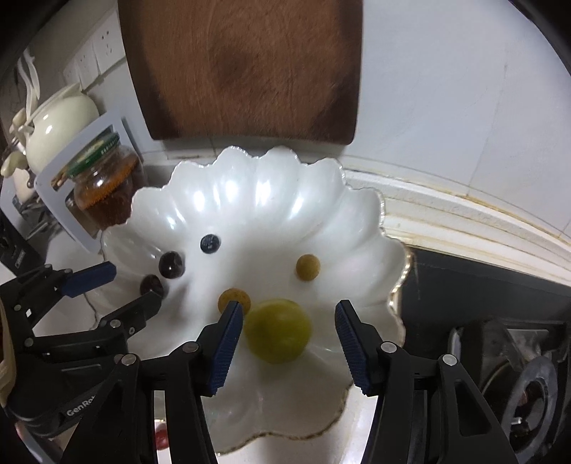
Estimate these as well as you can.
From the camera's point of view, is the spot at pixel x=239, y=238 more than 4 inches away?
Yes
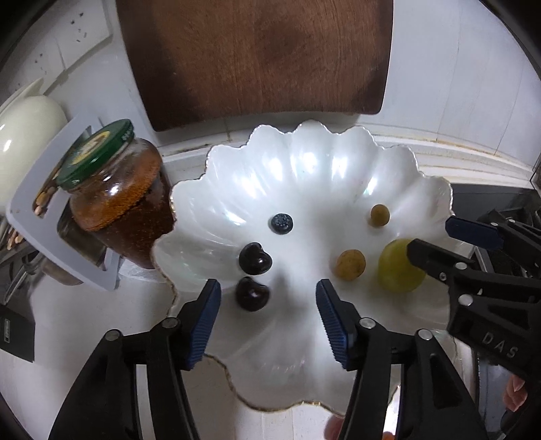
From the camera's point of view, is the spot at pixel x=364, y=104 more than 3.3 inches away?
Yes
